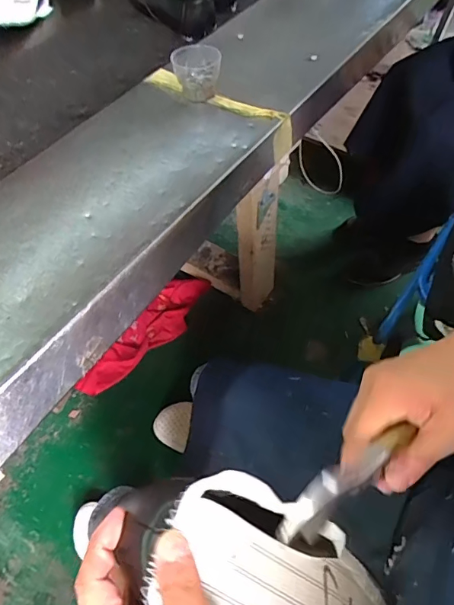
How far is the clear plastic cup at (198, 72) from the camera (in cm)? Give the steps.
Edges: (196, 43), (196, 102)
Real size: about 7.7 cm
Apparent size = 102 - 43 = 59 px
Focal length: about 450 px
Distance = focal length * real size / apparent size = 450 * 7.7 / 59 = 58.7 cm
